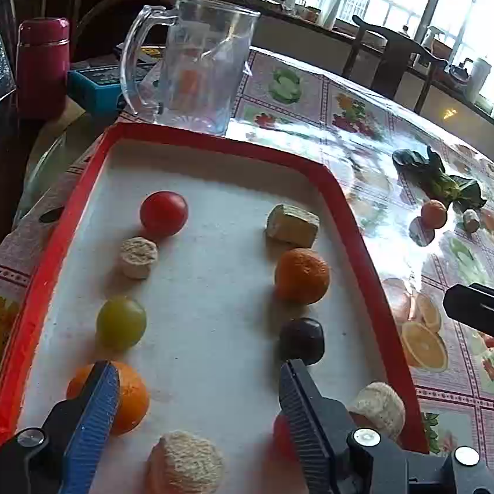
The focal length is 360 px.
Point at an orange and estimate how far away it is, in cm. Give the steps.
Location: (301, 273)
Edge pixels: (302, 248), (302, 304)
Apparent size = 304 - 248 = 56 px
Physical size ≈ 3.4 cm
Depth = focal length × physical size / apparent size = 360 × 3.4 / 56 = 21.9 cm
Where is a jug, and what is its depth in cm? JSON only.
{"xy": [210, 34], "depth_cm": 25.9}
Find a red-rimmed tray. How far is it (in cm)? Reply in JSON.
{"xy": [204, 356], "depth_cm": 18.9}
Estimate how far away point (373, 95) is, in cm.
50.5
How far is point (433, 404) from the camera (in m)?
0.194
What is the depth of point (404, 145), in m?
0.469
